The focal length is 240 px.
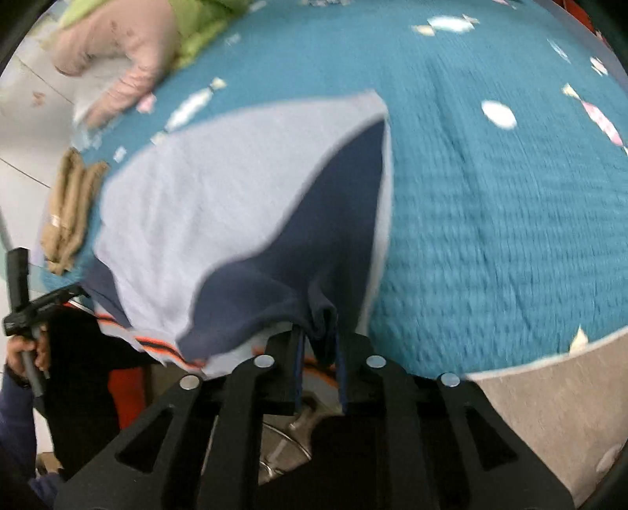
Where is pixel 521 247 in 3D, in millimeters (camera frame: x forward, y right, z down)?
(126, 147, -7)

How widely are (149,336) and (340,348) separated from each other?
189 millimetres

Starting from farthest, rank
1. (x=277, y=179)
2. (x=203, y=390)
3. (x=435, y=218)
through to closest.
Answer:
(x=277, y=179) → (x=435, y=218) → (x=203, y=390)

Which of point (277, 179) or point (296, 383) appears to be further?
point (277, 179)

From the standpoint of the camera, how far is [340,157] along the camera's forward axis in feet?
0.59

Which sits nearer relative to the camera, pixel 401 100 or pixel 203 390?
pixel 203 390

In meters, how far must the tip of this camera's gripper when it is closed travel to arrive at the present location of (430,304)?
0.07

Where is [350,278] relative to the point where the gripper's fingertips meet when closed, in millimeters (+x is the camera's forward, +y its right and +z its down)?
(25, 22, -23)

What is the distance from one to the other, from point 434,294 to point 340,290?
61 millimetres

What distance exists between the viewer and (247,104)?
23.4cm

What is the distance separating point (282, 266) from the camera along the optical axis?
161 mm

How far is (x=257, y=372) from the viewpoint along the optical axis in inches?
2.78

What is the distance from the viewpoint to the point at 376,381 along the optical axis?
0.223 feet

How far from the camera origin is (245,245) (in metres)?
0.18

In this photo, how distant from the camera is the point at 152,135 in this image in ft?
0.98

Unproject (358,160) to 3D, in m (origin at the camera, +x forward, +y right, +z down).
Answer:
(0.176, 0.034, -0.074)

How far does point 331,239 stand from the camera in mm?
164

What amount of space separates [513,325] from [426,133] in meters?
0.16

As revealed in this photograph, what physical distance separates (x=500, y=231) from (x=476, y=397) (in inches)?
5.15

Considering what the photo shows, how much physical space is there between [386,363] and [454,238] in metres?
0.11

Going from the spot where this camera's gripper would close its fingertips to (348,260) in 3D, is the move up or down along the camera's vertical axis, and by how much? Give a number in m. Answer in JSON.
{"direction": "up", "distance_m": 0.034}

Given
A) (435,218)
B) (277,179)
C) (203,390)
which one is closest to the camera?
(203,390)

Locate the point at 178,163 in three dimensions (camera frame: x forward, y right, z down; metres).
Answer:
(0.237, -0.159, -0.109)

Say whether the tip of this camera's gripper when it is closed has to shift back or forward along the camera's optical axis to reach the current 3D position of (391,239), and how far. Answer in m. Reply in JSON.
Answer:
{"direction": "forward", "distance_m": 0.027}

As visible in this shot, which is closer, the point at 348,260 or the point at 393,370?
the point at 393,370

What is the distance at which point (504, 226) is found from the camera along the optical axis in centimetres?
13.4

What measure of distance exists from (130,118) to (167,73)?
0.483 feet
